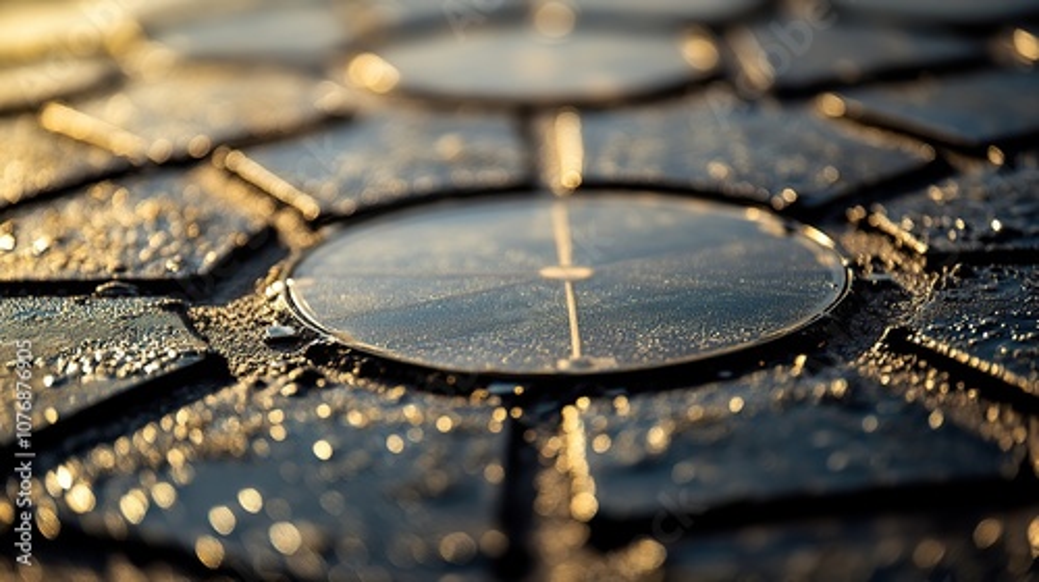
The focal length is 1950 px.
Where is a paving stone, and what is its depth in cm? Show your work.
Position in the image: (769, 443)
Edges: (591, 452), (1019, 452)
Span in pixels = 1019 - 591 = 428 px
Physical span ≈ 20.0 cm
Depth = focal length × physical span / span in pixels = 1950 × 20.0 / 428 = 91.1 cm
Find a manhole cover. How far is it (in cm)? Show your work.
Position in the image: (566, 281)
Edges: (291, 289), (844, 277)
Span in pixels = √((844 - 291)² + (289 - 277)²) = 553 px
Physical span ≈ 30.4 cm
Depth = focal length × physical span / span in pixels = 1950 × 30.4 / 553 = 107.2 cm
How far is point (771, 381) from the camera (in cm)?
97.0
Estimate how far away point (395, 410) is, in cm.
95.7
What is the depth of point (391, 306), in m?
1.052
